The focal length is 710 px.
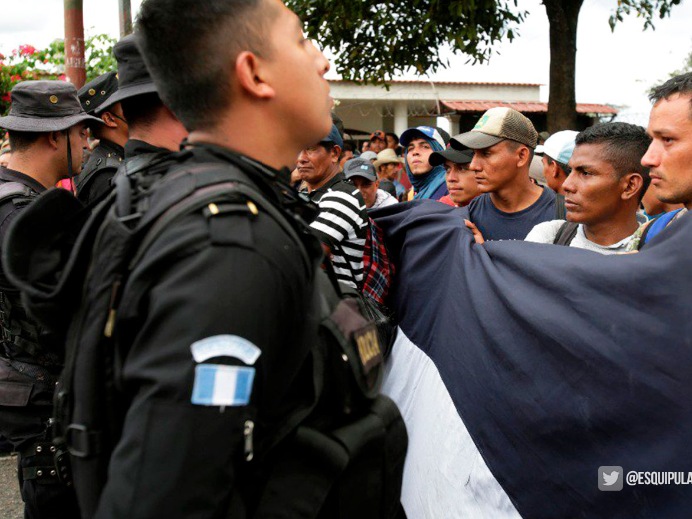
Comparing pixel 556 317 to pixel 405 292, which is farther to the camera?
pixel 405 292

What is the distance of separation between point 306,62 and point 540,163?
4778mm

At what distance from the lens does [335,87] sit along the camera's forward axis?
82.3 feet

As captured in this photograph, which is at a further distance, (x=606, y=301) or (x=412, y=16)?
(x=412, y=16)

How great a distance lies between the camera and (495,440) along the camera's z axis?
245 cm

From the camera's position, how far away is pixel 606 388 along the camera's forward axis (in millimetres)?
2048

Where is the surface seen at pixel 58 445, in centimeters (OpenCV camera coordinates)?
(-98, 63, 245)

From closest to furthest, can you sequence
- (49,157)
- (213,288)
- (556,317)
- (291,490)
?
(213,288) < (291,490) < (556,317) < (49,157)

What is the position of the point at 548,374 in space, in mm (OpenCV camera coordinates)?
(638, 361, 2236)

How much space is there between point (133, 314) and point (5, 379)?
75.8 inches

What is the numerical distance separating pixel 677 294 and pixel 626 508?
25.1 inches

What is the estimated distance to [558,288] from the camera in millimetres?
2264

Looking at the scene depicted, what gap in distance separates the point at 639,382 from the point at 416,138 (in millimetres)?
4180

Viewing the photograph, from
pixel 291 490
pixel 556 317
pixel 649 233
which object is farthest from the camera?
pixel 649 233

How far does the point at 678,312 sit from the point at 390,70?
36.7 feet

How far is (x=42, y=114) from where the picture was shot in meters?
3.31

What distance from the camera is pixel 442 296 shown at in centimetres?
280

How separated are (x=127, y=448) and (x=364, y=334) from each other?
52 centimetres

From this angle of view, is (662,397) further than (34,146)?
No

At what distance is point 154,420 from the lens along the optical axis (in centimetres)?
116

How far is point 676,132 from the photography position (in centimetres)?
247

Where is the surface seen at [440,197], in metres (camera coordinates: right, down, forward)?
(0.74, -0.48, 5.59)

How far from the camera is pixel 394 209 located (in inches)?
127
